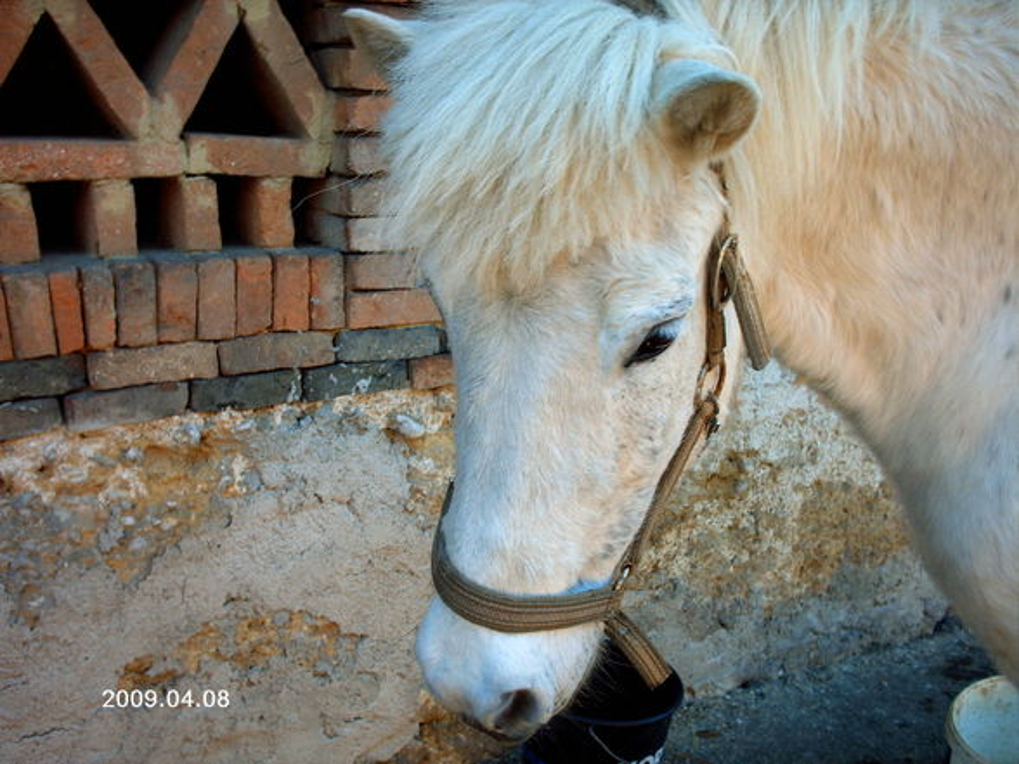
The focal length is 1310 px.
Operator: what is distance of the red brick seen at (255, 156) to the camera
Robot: 1968 mm or so.
